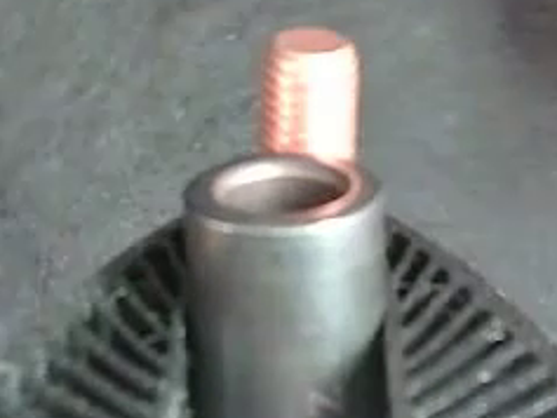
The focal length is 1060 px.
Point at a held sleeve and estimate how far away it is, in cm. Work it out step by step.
Position in the image: (283, 386)
Edges: (190, 367), (382, 362)
Size in the image = sqrt((382 - 190)^2 + (367 - 362)^2) = 192 px
Physical size: about 1.9 cm
Distance = focal length * physical size / size in the image = 1060 * 1.9 / 192 = 10.5 cm
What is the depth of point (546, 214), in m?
0.225
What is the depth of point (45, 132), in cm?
19.0
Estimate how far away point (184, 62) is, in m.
0.196
